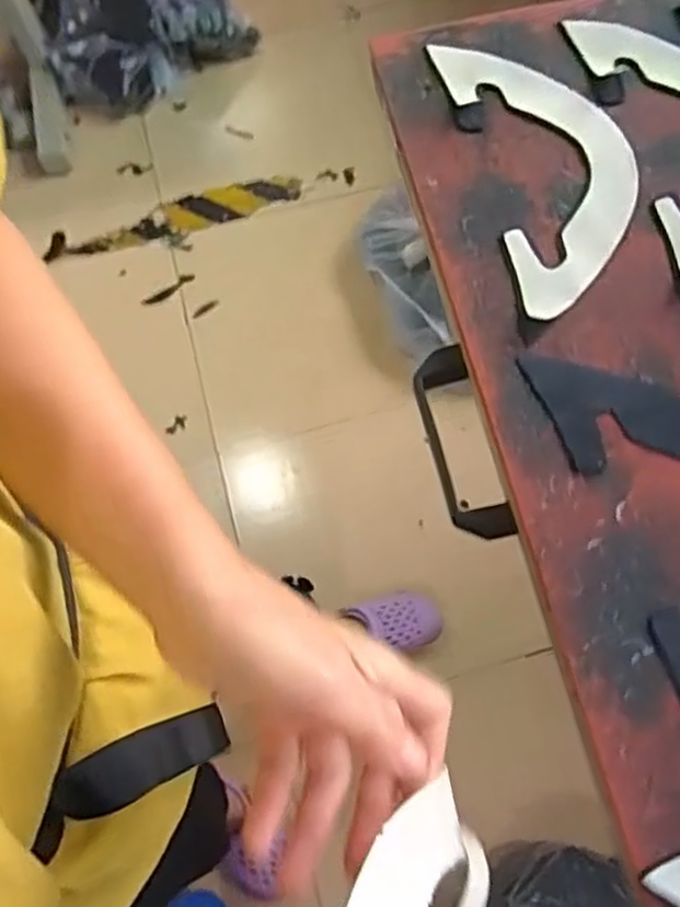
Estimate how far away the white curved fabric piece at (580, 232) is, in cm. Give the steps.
Edges: (446, 44), (550, 321)
True size ~ 21.9 cm
Size in pixels = sqrt((550 - 446)**2 + (321 - 44)**2) = 296 px
Focal length ~ 740 px
Distance from the camera = focal length * true size / size in pixels = 740 * 21.9 / 296 = 54.7 cm
